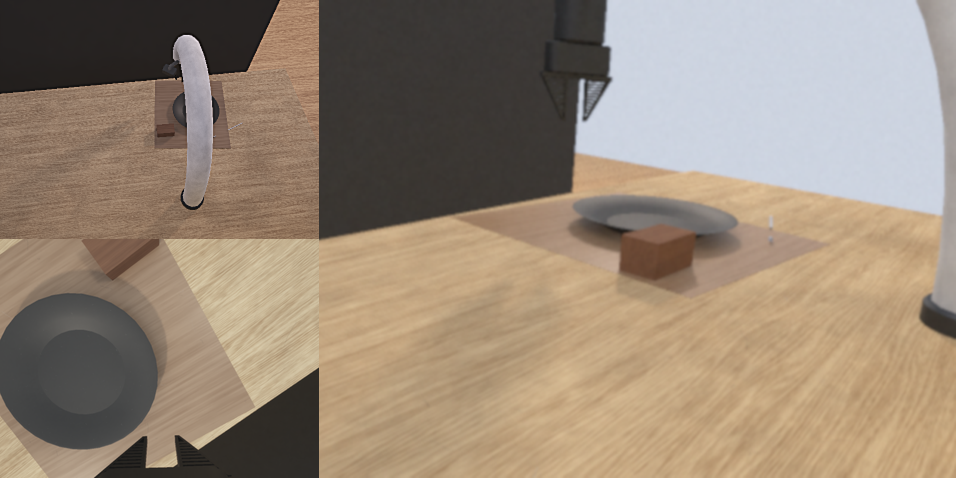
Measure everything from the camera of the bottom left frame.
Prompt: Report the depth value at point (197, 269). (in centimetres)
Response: Approx. 27.5 cm.

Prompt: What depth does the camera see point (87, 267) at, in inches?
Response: Approx. 10.8 in.

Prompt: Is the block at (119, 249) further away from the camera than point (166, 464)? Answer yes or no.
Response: No.

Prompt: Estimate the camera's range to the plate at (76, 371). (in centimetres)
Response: Approx. 29.4 cm.

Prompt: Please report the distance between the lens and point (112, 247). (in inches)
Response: Approx. 9.2 in.

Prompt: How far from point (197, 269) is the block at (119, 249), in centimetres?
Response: Approx. 10.3 cm.

